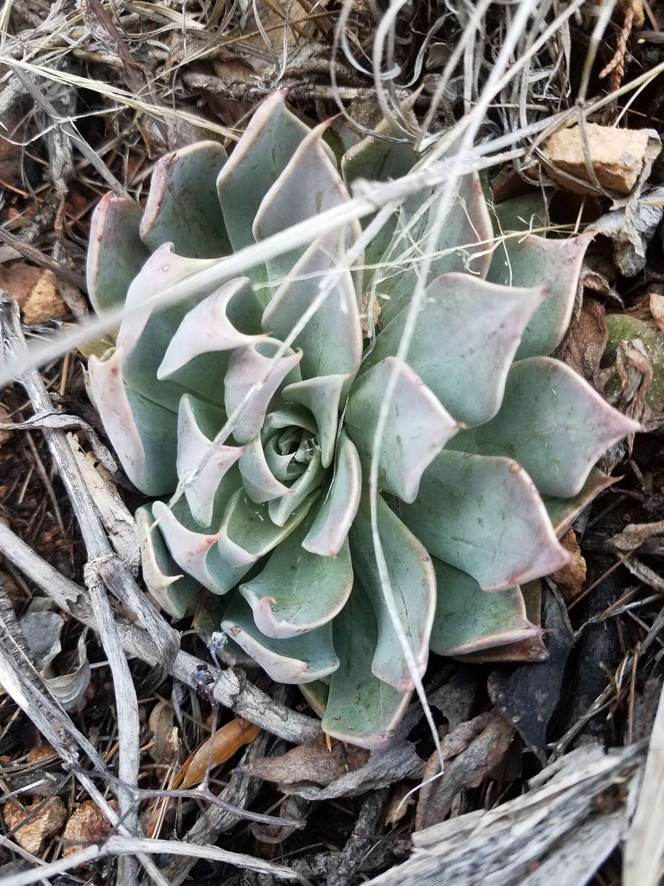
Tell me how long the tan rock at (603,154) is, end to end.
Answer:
27 millimeters.
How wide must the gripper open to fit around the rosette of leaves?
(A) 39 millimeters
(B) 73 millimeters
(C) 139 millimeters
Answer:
(C) 139 millimeters
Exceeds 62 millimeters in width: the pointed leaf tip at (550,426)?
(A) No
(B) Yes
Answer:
(A) No
